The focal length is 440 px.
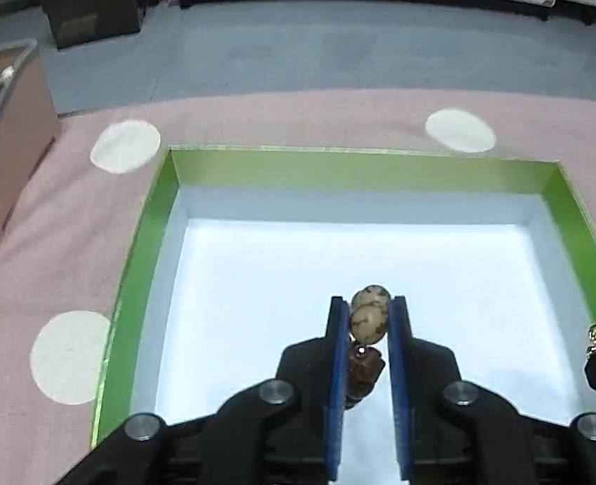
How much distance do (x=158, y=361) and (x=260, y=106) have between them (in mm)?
262

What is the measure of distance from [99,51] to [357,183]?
4.887 feet

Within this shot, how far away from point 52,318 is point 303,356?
0.254 m

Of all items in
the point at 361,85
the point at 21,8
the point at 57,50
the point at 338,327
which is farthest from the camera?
the point at 21,8

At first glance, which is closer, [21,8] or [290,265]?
[290,265]

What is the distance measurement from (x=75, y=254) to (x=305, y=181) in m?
0.189

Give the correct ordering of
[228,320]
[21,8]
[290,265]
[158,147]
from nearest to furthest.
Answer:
[228,320] < [290,265] < [158,147] < [21,8]

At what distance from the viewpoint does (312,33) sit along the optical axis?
1440mm

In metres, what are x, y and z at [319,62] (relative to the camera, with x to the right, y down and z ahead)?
(0.060, -0.580, 1.320)

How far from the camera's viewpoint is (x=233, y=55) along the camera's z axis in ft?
4.376

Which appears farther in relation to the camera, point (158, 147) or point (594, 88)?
point (594, 88)

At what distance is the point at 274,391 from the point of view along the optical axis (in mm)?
85

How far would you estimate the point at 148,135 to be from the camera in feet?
1.283

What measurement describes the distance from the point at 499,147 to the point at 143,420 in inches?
15.88

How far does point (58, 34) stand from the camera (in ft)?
4.407

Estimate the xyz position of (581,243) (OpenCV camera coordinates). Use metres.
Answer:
(0.184, 0.005, 0.240)

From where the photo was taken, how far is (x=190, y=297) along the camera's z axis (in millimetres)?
288

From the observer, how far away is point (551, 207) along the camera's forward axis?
0.913 ft

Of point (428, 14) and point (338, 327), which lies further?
point (428, 14)

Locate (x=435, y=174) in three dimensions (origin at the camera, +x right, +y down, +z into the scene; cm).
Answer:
(9.2, -4.6, 27.9)

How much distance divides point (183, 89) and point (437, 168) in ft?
3.691

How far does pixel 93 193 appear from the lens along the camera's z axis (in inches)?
13.68

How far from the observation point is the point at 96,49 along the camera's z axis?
1.386 meters
